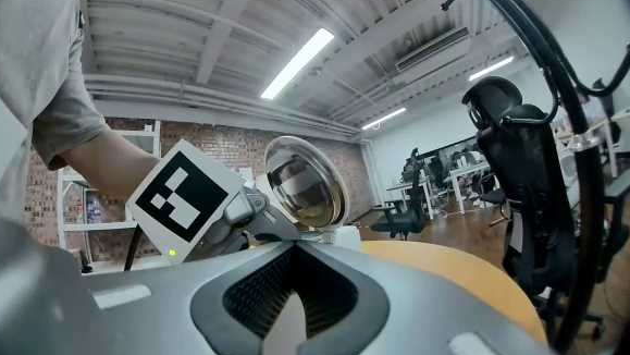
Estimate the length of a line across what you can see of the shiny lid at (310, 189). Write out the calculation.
Physical span ≈ 11.8 cm
Edge pixels: (276, 138), (334, 224)
Apparent span = √((334 − 276)² + (224 − 138)²) = 104 px
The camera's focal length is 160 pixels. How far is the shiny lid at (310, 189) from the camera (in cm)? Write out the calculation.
Distance = focal length × physical span / apparent span = 160 × 11.8 / 104 = 18.2 cm
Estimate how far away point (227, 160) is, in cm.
241.3
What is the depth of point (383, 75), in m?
2.926
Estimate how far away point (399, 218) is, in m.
1.570
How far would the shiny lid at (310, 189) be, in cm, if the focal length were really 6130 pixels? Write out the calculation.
Distance = focal length × physical span / apparent span = 6130 × 11.8 / 104 = 695.5 cm
